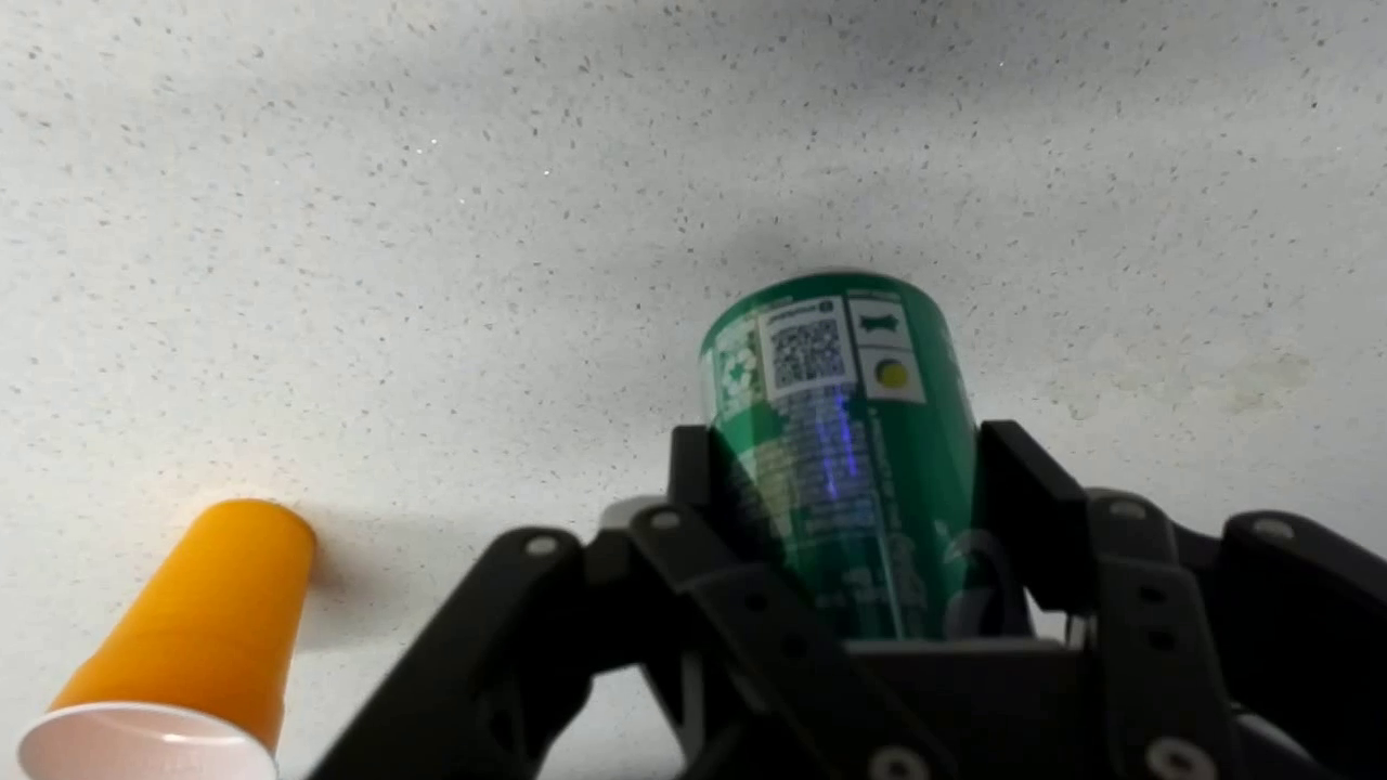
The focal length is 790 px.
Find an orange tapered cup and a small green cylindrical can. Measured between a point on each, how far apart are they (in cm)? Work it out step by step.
Orange tapered cup: at (204, 700), depth ≈ 29.6 cm
Small green cylindrical can: at (835, 399), depth ≈ 14.5 cm
Offset in the image plane ≈ 24.1 cm
Depth offset = 29.6 − 14.5 = 15.1 cm
Total distance = √(offset in the image plane² + depth offset²) = √(24.1² + 15.1²) = 28.4 cm
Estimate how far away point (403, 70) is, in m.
0.275
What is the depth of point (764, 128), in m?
0.298
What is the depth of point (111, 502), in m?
0.380
